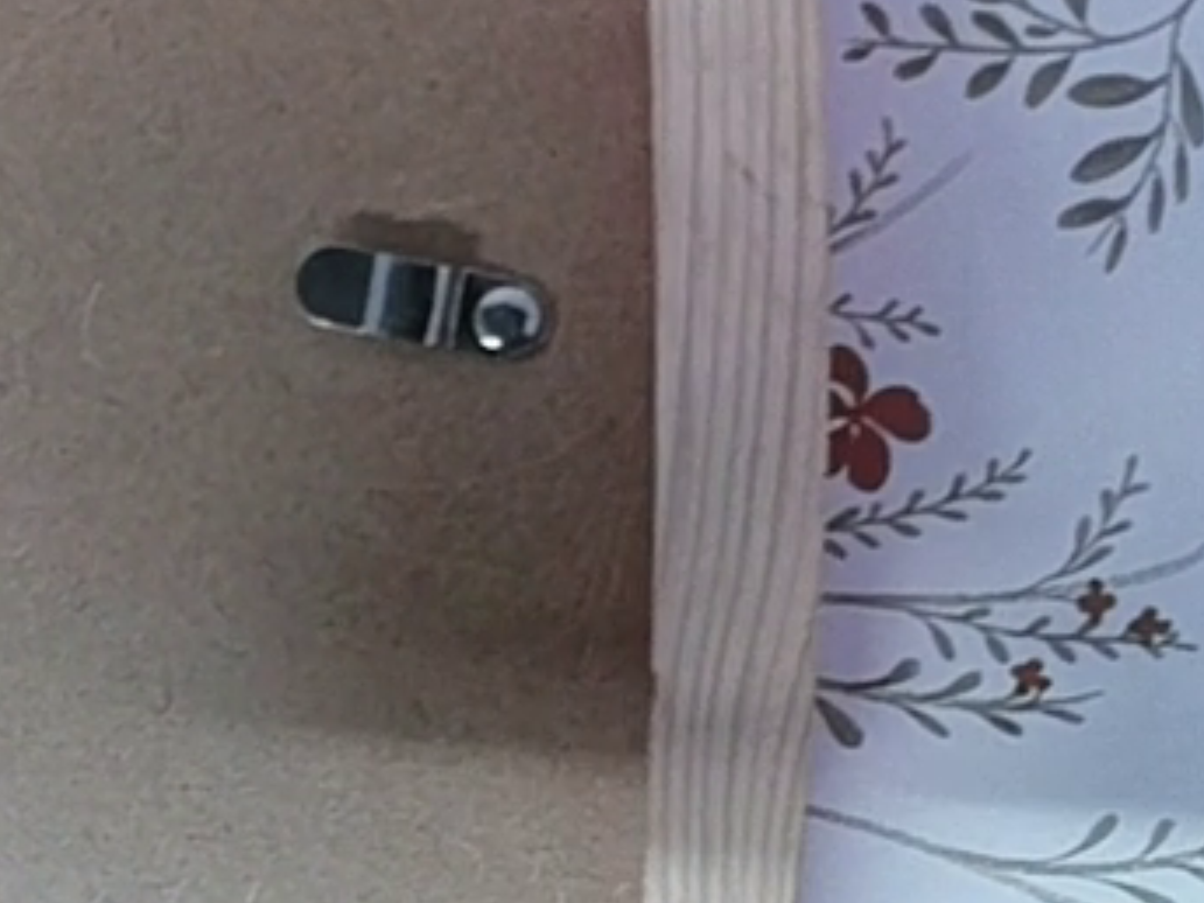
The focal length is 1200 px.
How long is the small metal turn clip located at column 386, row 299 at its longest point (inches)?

1 inch

